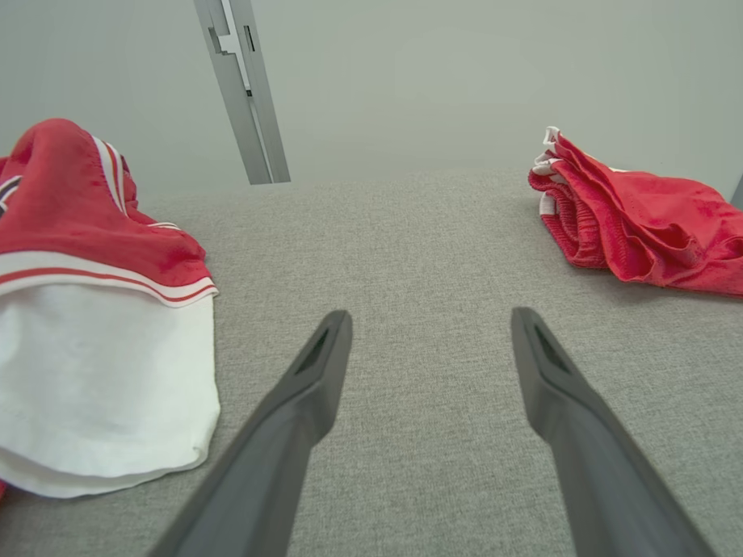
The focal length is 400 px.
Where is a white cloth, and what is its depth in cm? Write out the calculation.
Location: (73, 402)
Edges: (58, 496), (76, 284)
Size in the image = sqrt((76 - 58)**2 + (496 - 284)**2) = 213 px
Actual size ~ 9.4 cm
Distance = focal length * actual size / size in the image = 400 * 9.4 / 213 = 17.7 cm
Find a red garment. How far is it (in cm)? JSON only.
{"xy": [651, 227], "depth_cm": 24.2}
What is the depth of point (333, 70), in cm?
64.7
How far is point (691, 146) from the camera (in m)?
0.769
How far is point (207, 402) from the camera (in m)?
0.200
